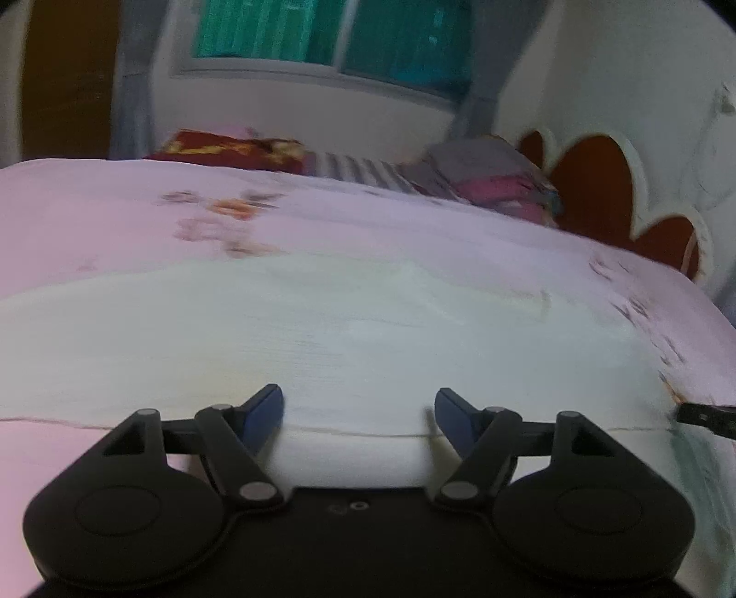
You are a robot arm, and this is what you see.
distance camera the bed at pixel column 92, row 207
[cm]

26.1 centimetres.

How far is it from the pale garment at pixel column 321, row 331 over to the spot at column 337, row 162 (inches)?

61.0 inches.

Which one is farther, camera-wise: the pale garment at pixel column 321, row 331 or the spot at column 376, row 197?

The spot at column 376, row 197.

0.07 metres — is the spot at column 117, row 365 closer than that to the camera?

No.

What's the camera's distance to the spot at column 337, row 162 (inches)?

61.3 inches.

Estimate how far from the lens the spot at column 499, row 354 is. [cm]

23.3 centimetres.

